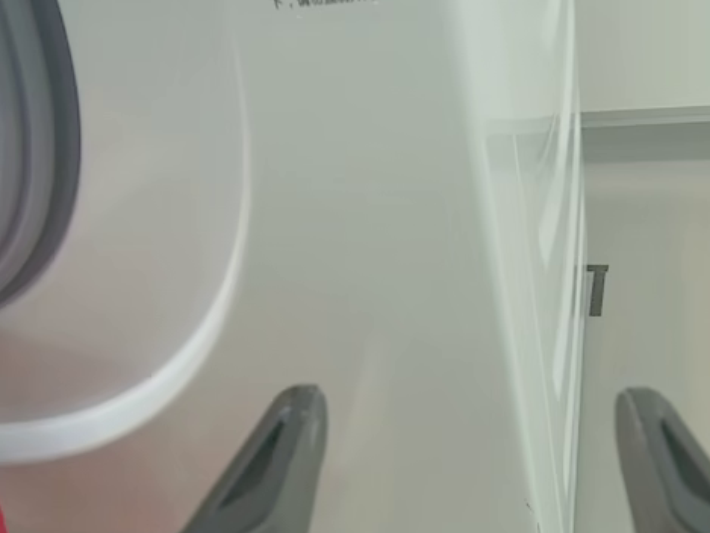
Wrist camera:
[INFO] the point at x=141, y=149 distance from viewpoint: 0.263 m
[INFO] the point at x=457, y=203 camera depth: 0.226 m
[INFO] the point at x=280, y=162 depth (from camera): 0.231 m
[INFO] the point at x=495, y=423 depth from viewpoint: 0.280 m
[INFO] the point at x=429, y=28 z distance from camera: 0.199 m
